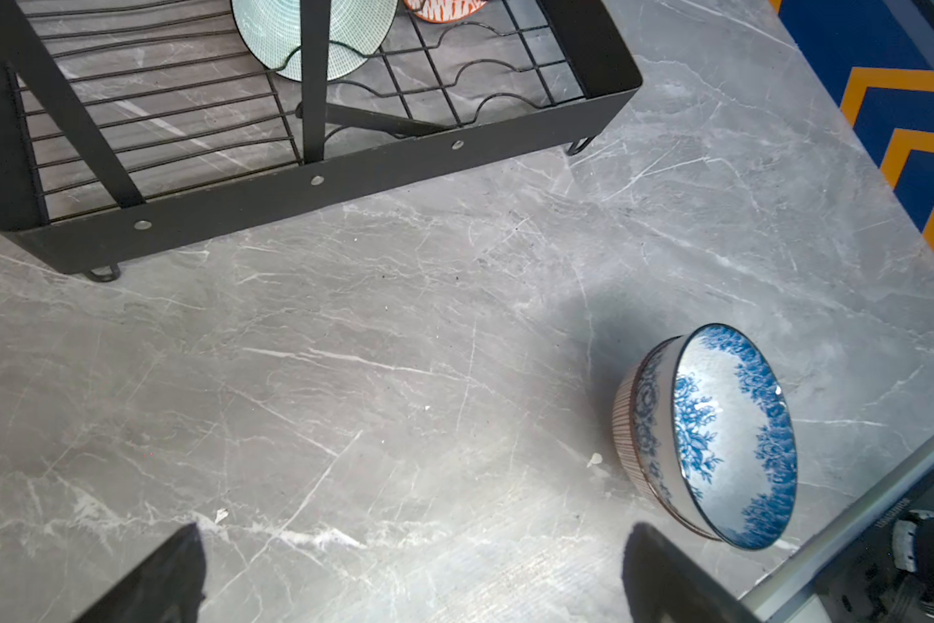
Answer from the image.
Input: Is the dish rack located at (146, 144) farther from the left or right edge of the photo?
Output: right
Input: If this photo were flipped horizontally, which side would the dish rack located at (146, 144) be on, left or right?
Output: right
